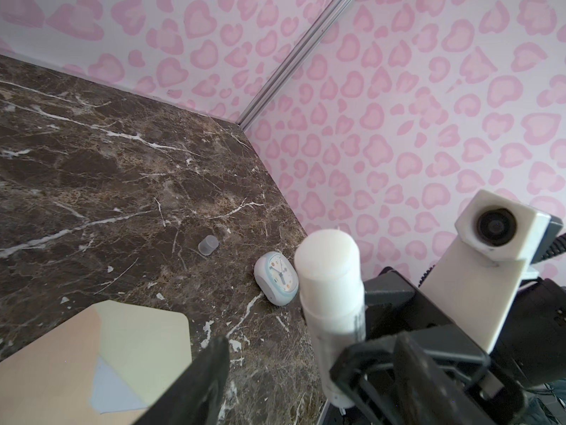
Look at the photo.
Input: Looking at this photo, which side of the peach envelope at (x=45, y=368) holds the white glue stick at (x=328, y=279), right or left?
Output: Right.
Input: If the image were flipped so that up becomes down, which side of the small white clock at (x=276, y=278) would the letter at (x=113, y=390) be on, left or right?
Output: Left.
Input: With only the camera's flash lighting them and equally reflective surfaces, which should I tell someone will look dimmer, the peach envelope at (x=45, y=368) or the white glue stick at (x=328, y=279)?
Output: The peach envelope.
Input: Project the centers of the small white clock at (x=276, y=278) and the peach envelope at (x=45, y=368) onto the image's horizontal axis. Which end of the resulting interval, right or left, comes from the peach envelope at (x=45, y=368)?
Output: Left.
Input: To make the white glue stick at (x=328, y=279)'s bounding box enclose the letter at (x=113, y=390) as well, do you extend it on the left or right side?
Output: Left.
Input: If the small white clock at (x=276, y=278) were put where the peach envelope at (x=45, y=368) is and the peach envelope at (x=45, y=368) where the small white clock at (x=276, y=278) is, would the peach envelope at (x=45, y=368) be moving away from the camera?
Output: Yes.
